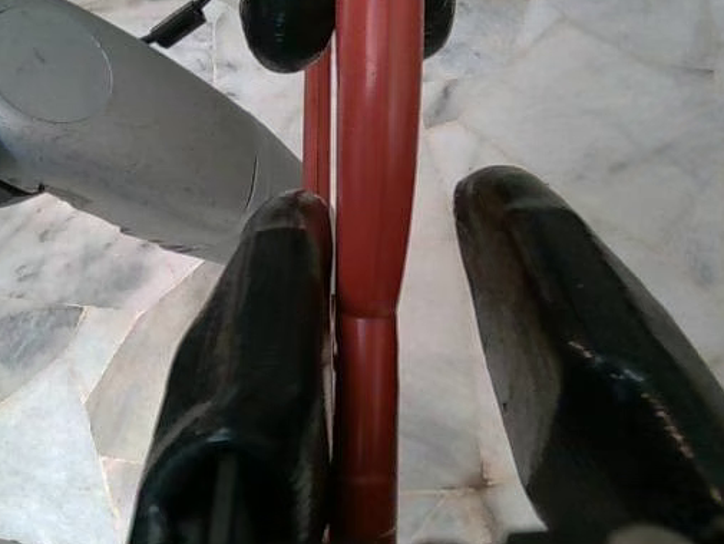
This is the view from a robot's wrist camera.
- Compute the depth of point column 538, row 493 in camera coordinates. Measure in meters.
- 0.07 meters
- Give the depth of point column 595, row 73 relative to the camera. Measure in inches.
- 35 inches
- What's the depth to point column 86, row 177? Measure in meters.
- 0.24 meters
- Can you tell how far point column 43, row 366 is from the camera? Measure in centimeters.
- 86 centimeters
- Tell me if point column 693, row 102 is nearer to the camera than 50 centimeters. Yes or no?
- No
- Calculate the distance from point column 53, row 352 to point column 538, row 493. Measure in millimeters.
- 933 millimeters
